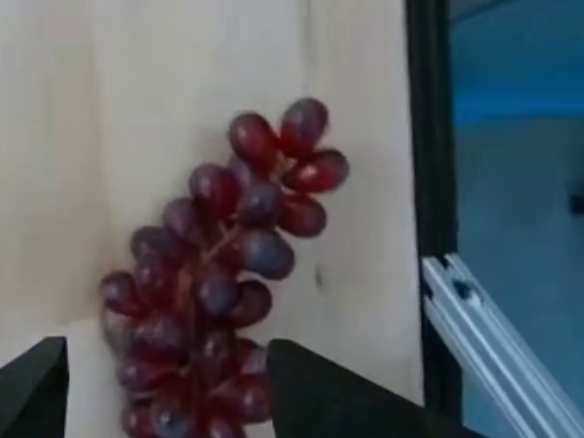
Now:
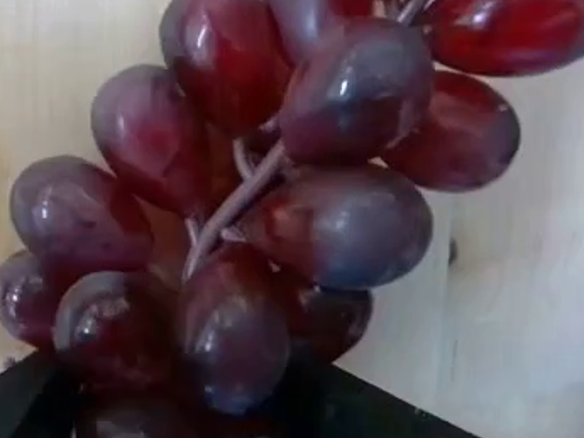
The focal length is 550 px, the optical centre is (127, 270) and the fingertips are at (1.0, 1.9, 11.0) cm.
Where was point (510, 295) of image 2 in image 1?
[350, 302]
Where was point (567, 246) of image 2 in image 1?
[373, 280]
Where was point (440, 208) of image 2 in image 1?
[300, 248]
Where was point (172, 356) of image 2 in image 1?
[193, 299]
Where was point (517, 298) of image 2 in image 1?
[354, 304]
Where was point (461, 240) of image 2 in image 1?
[322, 275]
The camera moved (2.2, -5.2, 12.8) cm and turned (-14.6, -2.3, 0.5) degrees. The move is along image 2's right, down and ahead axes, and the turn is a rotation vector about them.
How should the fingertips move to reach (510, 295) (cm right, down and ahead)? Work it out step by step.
In image 1: (350, 302)
Lens distortion: small
With the camera's turn undone = (350, 302) rotated by (14.6, 2.3, -0.5) degrees = (380, 158)
Disparity in y = 158 − 295 = -137 px
Pixels from centre = 158 − 270 = -112 px
Depth = (focal length × move down − pixels from centre × move ahead) ÷ disparity = (550 × (-5.2) − (-112) × 12.8) ÷ (-137) = (-2860 − (-1433.6)) ÷ (-137) = -1426.4 ÷ (-137) = 10.4 cm
Right of the camera = (x − centre x) × depth ÷ focal length = (510 − 127) × 10.4 ÷ 550 = 7.2 cm
Down from the camera = (y − centre y) × depth ÷ focal length = (295 − 270) × 10.4 ÷ 550 = 0.5 cm
From the fingertips = (right, down, depth) − fingertips = (7.2, 0.5, 10.4) − (1.0, 1.9, 11.0) = (6.2, -1.4, -0.6) cm
Is that point where the fingertips would close? no
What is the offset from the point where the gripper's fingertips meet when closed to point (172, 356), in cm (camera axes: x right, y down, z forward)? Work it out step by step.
In image 1: (193, 299)
Lens distortion: small
With the camera's turn undone = (193, 299) rotated by (14.6, 2.3, -0.5) degrees = (217, 156)
Disparity in y = 156 − 356 = -200 px
Pixels from centre = 156 − 270 = -114 px
Depth = (focal length × move down − pixels from centre × move ahead) ÷ disparity = (550 × (-5.2) − (-114) × 12.8) ÷ (-200) = (-2860 − (-1459.2)) ÷ (-200) = -1400.8 ÷ (-200) = 7.0 cm
Right of the camera = (x − centre x) × depth ÷ focal length = (172 − 127) × 7.0 ÷ 550 = 0.6 cm
Down from the camera = (y − centre y) × depth ÷ focal length = (356 − 270) × 7.0 ÷ 550 = 1.1 cm
From the fingertips = (right, down, depth) − fingertips = (0.6, 1.1, 7.0) − (1.0, 1.9, 11.0) = (-0.4, -0.8, -4.0) cm
Is that point where the fingertips would close? no
